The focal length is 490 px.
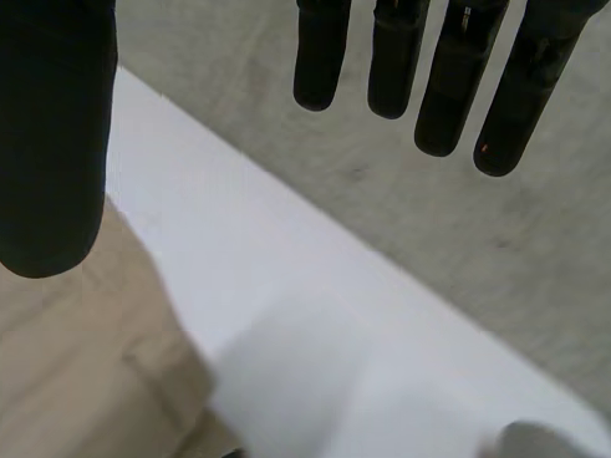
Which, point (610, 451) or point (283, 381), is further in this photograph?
point (610, 451)

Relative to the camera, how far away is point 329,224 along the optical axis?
644 millimetres

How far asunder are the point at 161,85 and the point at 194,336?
0.471m

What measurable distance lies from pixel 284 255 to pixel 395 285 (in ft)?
0.518

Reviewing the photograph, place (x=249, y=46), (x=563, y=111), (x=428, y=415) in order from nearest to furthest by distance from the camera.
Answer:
(x=428, y=415) → (x=563, y=111) → (x=249, y=46)

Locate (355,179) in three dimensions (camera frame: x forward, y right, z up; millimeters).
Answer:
(640, 65, 64)

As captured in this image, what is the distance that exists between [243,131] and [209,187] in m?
0.154

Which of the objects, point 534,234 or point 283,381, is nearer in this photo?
point 283,381

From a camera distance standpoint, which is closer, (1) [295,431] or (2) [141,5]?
(1) [295,431]

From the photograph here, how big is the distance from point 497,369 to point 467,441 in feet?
0.523

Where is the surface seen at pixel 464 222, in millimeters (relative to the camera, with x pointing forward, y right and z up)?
(601, 197, 8)

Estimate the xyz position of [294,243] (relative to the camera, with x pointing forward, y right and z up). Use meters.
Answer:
(0.554, -0.012, -0.016)

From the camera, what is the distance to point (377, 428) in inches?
14.85

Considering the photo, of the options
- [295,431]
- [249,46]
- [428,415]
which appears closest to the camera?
[295,431]

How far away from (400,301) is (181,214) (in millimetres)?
266

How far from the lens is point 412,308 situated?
0.572 meters

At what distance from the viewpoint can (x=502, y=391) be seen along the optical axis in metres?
0.521

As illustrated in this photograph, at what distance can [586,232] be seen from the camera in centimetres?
55.2

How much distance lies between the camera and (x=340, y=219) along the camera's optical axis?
26.09 inches

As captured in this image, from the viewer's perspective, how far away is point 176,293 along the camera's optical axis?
38.7 centimetres

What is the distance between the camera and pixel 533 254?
0.581 meters

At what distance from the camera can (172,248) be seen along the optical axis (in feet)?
1.410

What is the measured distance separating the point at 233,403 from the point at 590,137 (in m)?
0.463
